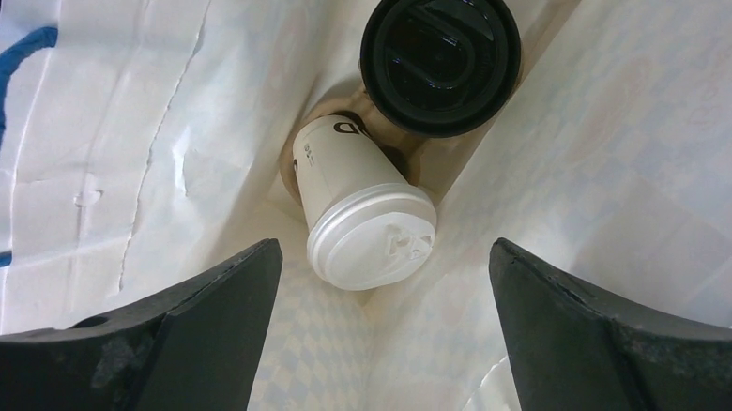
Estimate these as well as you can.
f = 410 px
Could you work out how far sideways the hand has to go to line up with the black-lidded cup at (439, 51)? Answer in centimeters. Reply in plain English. I need to move sideways to line up with the black-lidded cup at (439, 51), and the move is 3.0 centimeters to the right.
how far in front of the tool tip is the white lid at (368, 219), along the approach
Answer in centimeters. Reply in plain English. The forward offset of the white lid at (368, 219) from the gripper's fingertips along the approach axis is 6.2 centimeters.
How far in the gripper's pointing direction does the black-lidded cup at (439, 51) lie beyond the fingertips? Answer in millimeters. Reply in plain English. In the gripper's forward direction, the gap from the tips to the black-lidded cup at (439, 51) measures 113 millimeters.
